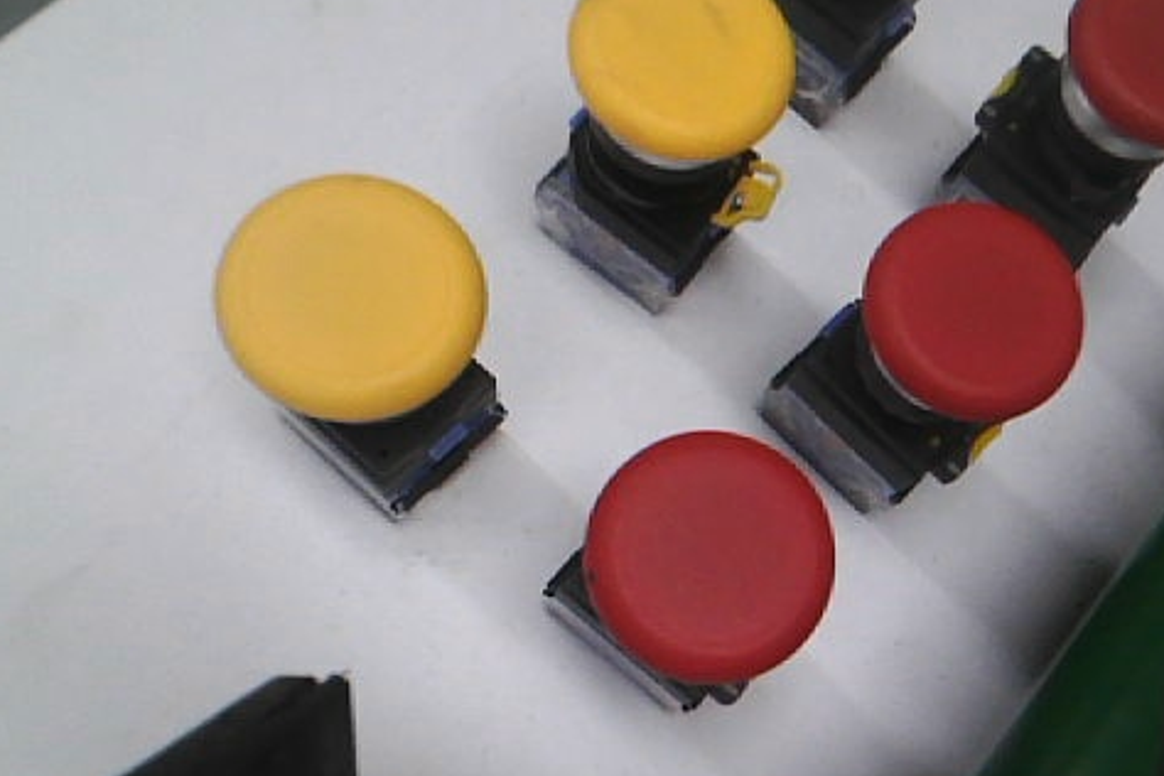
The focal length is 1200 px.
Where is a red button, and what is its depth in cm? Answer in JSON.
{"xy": [710, 534], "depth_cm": 18.0}
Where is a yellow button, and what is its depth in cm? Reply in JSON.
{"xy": [349, 281], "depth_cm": 17.8}
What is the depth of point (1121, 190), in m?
0.24
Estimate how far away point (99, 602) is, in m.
0.23
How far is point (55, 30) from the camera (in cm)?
25.4
